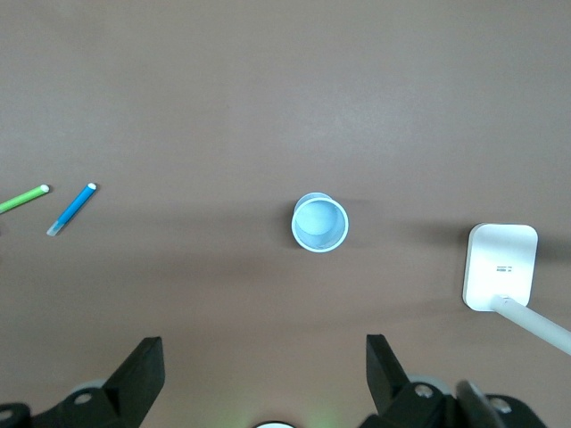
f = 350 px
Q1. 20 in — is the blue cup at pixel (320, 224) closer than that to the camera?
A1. No

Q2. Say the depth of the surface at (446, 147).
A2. 24.4 in

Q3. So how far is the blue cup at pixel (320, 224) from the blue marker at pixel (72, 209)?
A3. 18.2 in

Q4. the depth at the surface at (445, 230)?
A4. 25.4 in

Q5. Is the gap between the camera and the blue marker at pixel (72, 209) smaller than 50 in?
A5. Yes

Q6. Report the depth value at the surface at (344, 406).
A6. 27.7 in

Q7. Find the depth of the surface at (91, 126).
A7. 24.7 in

